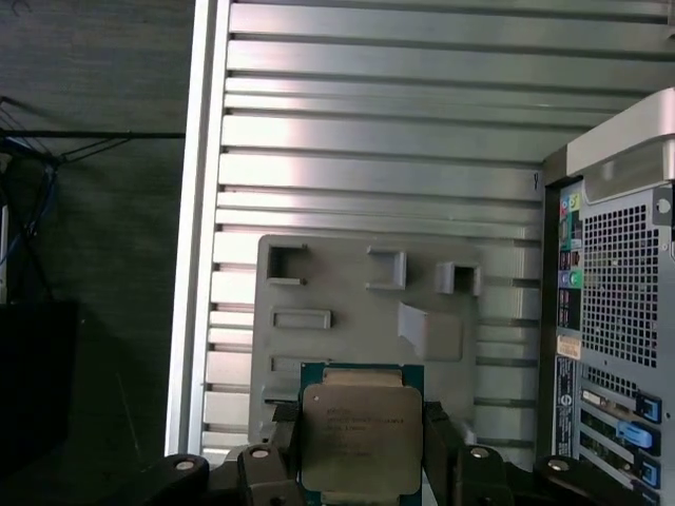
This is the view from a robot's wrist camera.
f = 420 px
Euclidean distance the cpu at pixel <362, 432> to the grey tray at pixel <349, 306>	26.2cm.
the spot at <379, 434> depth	14.8cm.
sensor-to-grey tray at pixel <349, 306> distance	41.0cm.
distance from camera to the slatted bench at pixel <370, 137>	42.5cm.
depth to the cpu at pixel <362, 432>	14.8cm.
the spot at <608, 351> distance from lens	32.2cm.
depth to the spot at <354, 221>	42.1cm.
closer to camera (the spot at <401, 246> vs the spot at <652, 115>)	The spot at <652, 115>.
